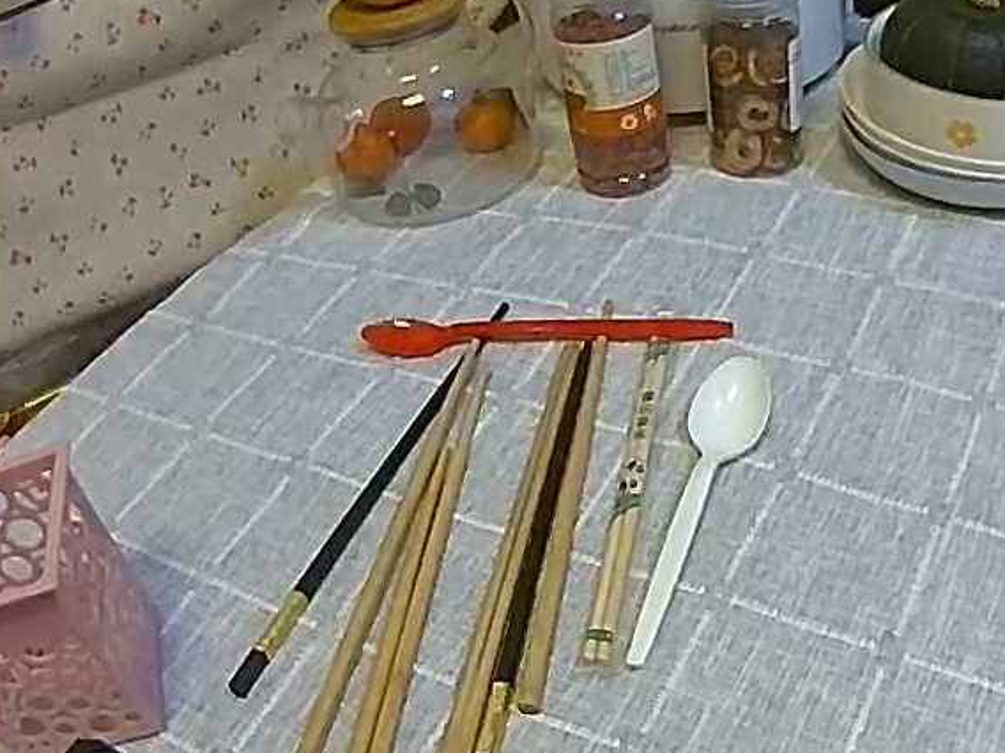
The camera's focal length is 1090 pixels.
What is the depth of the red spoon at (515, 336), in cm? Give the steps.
Actual size ≈ 18.8 cm
Edges: (361, 338), (728, 335)
Size in the image = √((728 - 361)² + (338 - 335)²) = 367 px
Depth = focal length · actual size / size in the image = 1090 · 18.8 / 367 = 55.8 cm
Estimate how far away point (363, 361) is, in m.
0.556
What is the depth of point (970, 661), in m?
0.380
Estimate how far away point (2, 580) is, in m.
0.410
